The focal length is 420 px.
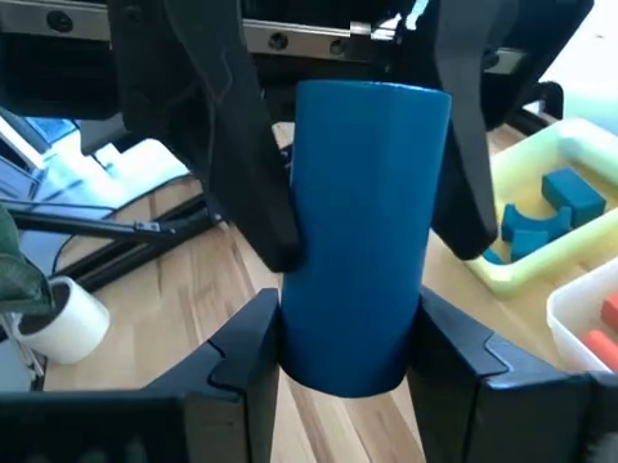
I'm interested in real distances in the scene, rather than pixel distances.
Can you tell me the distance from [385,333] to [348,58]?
8.2 cm

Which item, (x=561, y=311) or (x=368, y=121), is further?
(x=561, y=311)

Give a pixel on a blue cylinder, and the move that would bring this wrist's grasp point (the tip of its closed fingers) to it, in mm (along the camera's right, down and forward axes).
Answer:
(359, 232), offset (3, -19, -31)

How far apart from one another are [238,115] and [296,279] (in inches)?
1.39

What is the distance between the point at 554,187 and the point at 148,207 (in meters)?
0.63

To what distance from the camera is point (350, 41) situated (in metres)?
0.12

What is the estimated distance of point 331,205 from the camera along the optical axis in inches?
3.10

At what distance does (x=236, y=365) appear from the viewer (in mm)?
66

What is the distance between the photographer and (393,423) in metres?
0.38

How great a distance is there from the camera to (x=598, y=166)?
455 millimetres

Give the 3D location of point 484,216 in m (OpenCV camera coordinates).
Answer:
(0.041, -0.003, 0.099)

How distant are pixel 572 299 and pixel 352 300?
346 mm

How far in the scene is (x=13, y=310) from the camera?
1.599 feet

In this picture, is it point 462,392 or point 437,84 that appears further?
point 437,84

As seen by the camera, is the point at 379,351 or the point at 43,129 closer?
the point at 379,351

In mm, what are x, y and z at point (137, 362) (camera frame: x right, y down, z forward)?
(-219, 166, 522)

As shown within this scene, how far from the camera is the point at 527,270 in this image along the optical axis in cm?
38.3

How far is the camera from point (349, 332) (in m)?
0.08
